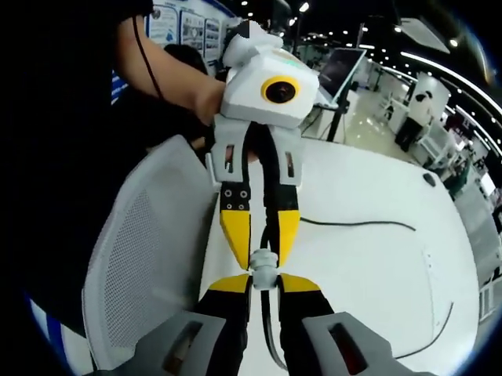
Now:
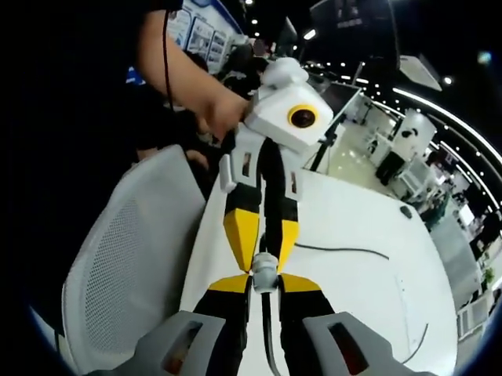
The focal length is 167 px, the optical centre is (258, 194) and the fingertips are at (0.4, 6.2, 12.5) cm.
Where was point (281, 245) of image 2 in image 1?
[280, 239]
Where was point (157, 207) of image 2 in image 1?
[168, 201]
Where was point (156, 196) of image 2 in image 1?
[165, 190]
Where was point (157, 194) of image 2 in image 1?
[166, 188]
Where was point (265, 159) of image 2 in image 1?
[257, 143]
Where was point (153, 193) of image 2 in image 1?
[161, 187]
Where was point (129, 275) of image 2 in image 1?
[148, 271]
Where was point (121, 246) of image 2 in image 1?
[136, 244]
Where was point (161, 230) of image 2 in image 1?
[175, 222]
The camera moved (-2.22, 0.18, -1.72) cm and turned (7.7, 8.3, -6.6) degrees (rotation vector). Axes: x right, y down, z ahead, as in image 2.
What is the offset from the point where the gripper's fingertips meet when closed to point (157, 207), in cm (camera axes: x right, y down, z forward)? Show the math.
Same point in image 1: (168, 201)
Lens distortion: too large to triangulate
Depth by eye ≈ 25.8 cm
Right of the camera ≈ -18.2 cm
Down from the camera ≈ 2.4 cm
From the fingertips = (right, down, depth) - fingertips = (-18.2, 2.4, 25.8) - (0.4, 6.2, 12.5) = (-18.6, -3.8, 13.3) cm
Between the fingers? no
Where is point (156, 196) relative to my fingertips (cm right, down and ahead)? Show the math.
Same point in image 1: (165, 190)
Lens distortion: too large to triangulate
Depth by eye ≈ 25.7 cm
Right of the camera ≈ -18.2 cm
Down from the camera ≈ 0.3 cm
From the fingertips = (right, down, depth) - fingertips = (-18.2, 0.3, 25.7) - (0.4, 6.2, 12.5) = (-18.6, -5.9, 13.2) cm
Between the fingers? no
